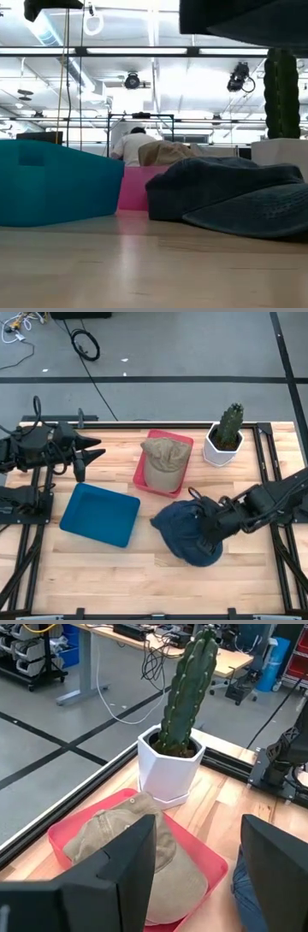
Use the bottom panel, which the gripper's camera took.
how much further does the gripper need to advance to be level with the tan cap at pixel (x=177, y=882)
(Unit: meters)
About 0.248 metres, forward only.
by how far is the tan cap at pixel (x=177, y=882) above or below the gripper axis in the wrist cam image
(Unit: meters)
Nudge it 0.236 metres down.
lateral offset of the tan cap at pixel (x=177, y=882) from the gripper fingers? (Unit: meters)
From here, 0.008 metres left.
